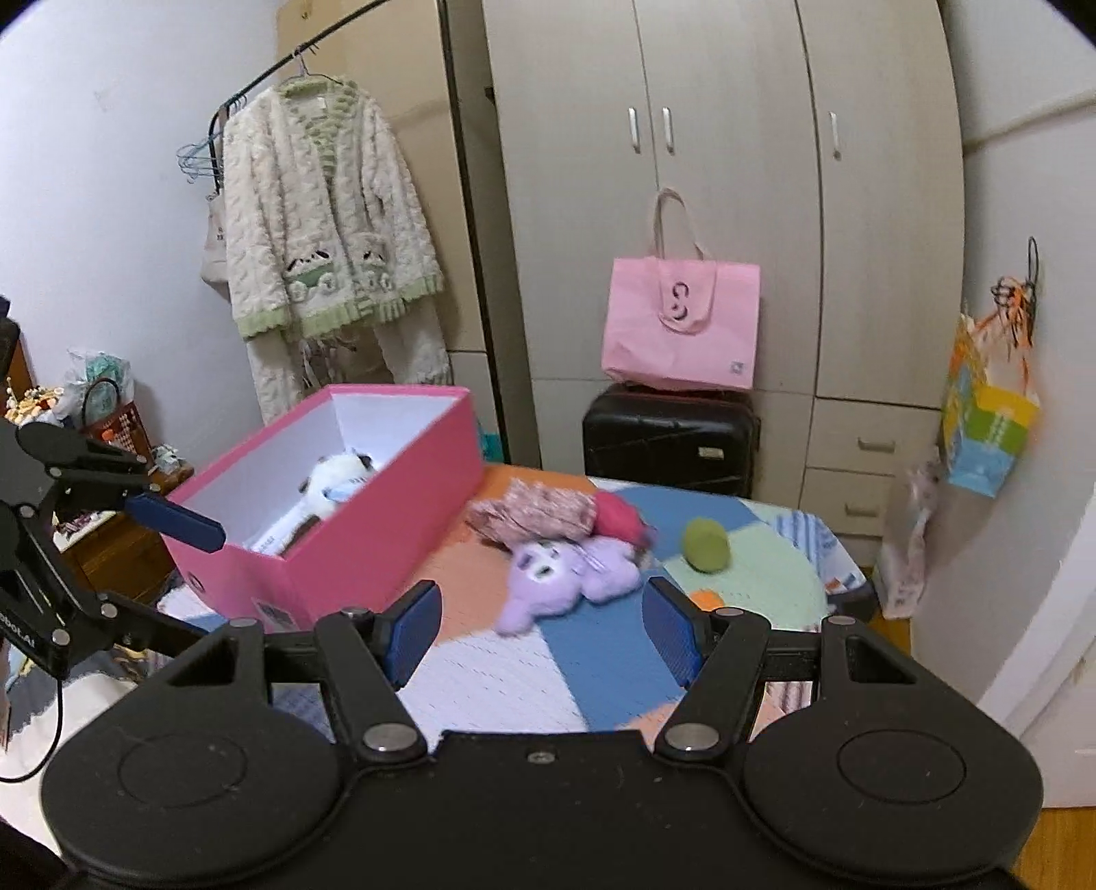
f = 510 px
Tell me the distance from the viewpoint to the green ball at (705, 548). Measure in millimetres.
400
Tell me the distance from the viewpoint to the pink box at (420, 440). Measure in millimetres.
439
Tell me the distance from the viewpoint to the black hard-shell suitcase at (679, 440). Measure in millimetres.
980
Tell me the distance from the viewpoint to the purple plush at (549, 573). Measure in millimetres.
383
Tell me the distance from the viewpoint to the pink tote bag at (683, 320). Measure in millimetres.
968
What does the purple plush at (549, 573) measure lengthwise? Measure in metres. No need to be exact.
0.11
